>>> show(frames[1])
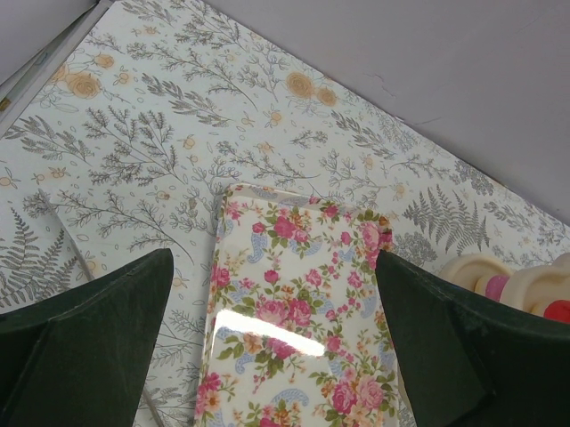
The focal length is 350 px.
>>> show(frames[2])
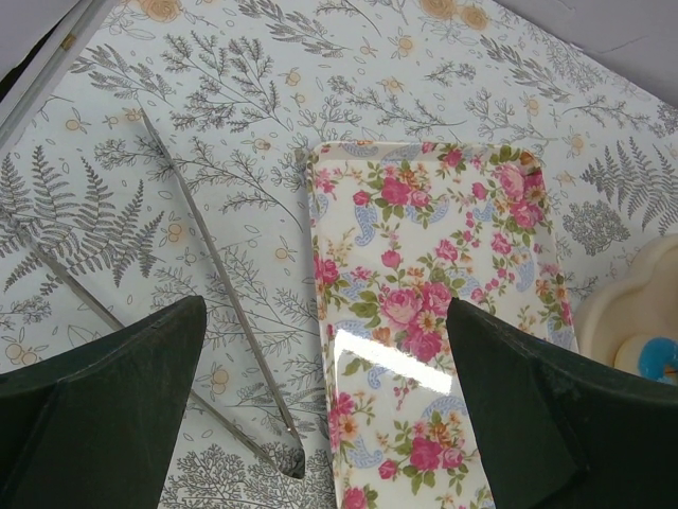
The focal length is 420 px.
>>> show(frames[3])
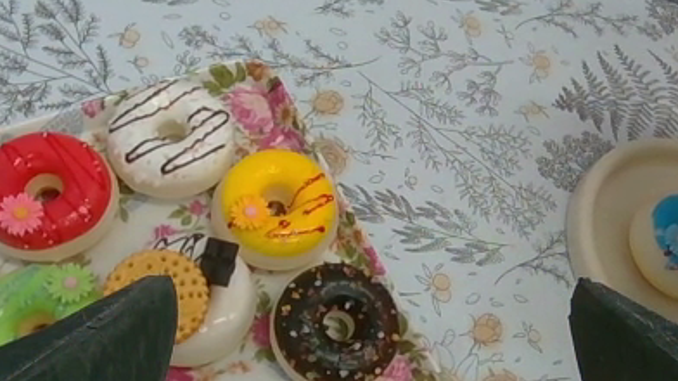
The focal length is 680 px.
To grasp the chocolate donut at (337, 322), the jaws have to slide left.
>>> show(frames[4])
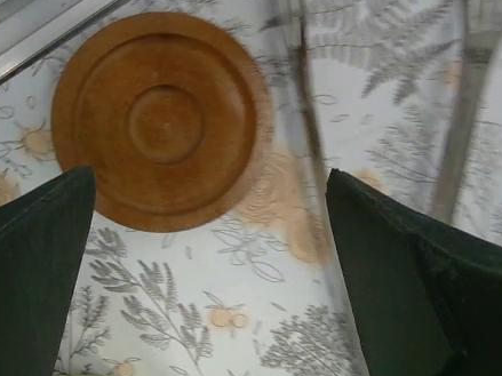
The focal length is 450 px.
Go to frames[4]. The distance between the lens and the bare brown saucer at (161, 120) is 22 cm.
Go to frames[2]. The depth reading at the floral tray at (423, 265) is 33 cm.
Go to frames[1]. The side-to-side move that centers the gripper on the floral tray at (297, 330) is 2 cm to the right.
